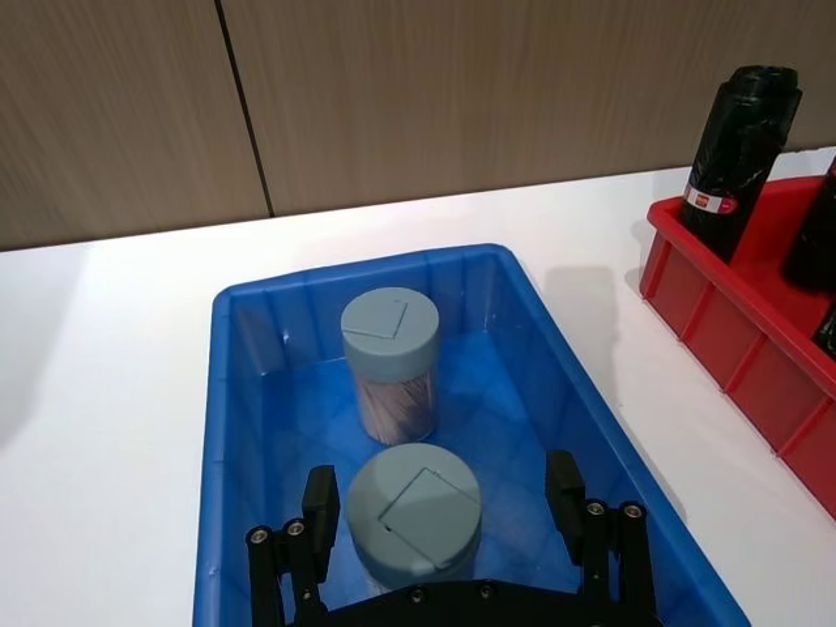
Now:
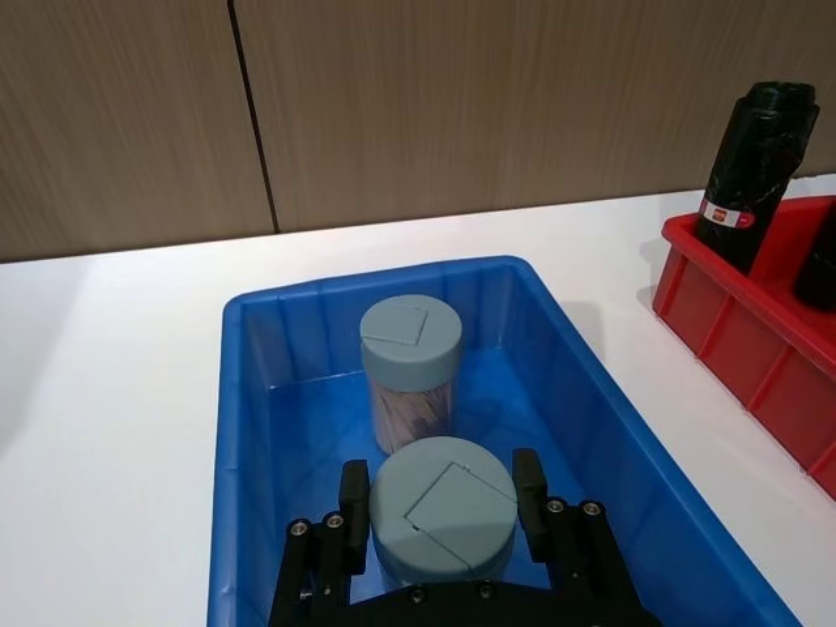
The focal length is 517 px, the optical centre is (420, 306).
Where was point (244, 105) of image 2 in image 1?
[232, 91]
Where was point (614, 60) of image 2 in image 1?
[607, 36]
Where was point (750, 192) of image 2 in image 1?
[731, 178]
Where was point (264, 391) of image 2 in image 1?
[256, 377]
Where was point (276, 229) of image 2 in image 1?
[270, 212]
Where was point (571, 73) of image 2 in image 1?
[562, 50]
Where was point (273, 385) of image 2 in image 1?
[265, 372]
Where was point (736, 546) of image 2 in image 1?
[686, 532]
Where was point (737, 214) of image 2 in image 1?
[719, 200]
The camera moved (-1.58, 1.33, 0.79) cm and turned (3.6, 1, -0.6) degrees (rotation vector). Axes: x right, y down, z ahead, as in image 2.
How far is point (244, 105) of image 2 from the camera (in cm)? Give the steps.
In image 1: (232, 91)
Lens distortion: small
With the camera's turn undone = (232, 91) rotated by (-3.6, -1, 0.6) degrees = (228, 125)
Shift in y = 125 - 105 = 20 px
Pixels from centre = 125 - 306 = -181 px
Depth = (focal length * move down - pixels from centre * move ahead) / shift = (517 * 1.33 - (-181) * 0.79) / 20 = (687.61 - (-142.99)) / 20 = 830.6 / 20 = 41.5 cm
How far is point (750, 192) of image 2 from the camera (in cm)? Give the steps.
In image 1: (731, 178)
Lens distortion: small
With the camera's turn undone = (731, 178) rotated by (-3.6, -1, 0.6) degrees = (716, 216)
Shift in x = 716 - 750 = -34 px
Pixels from centre = 716 - 420 = 296 px
Depth = (focal length * move right - pixels from centre * move ahead) / shift = (517 * (-1.58) - 296 * 0.79) / (-34) = (-816.86 - 233.84) / (-34) = -1050.7 / (-34) = 30.9 cm
